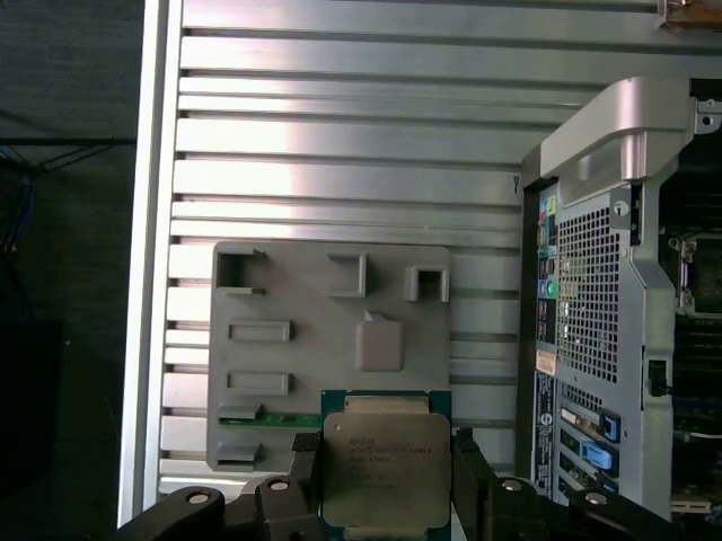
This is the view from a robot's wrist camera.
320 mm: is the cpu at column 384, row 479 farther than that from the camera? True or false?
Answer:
False.
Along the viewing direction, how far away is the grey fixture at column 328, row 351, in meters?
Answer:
About 0.406 m.
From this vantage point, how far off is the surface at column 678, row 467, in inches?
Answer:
About 15.2 in.
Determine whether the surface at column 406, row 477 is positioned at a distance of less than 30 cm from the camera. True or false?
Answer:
True.
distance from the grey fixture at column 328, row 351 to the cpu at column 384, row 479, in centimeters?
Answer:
About 26.0 cm.
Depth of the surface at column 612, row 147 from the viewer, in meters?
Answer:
About 0.271 m.
